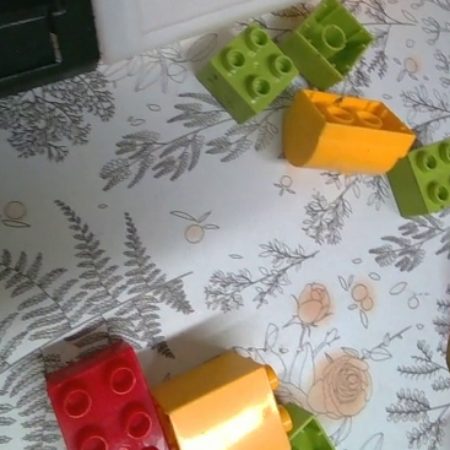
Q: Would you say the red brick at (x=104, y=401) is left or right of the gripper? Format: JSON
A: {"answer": "left"}
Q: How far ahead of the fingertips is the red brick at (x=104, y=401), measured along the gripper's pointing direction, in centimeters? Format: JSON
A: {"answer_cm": 4.2}
